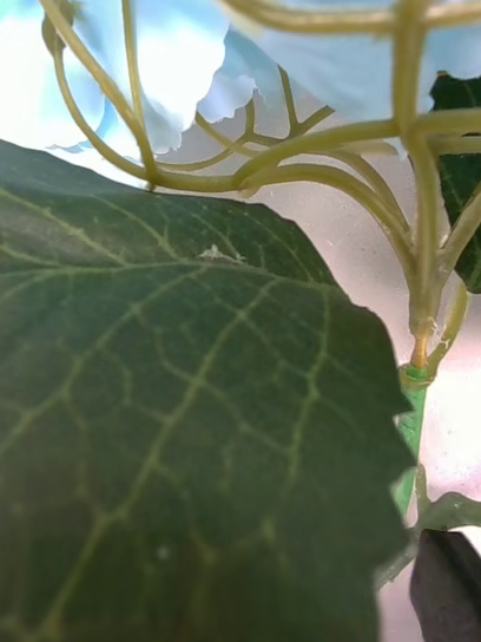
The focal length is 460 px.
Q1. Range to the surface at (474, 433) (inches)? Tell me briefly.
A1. The distance between the lens and the surface at (474, 433) is 4.8 in.

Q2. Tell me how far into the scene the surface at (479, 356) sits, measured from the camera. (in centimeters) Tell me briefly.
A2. Seen from the camera, the surface at (479, 356) lies at a depth of 11.7 cm.

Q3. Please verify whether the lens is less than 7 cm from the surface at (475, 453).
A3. No

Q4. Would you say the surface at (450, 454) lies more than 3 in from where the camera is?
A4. Yes

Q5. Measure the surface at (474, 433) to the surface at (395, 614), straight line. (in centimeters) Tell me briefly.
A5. The distance separating the surface at (474, 433) and the surface at (395, 614) is roughly 5.9 cm.

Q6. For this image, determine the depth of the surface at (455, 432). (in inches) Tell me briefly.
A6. From the lens, the surface at (455, 432) is about 4.8 in away.

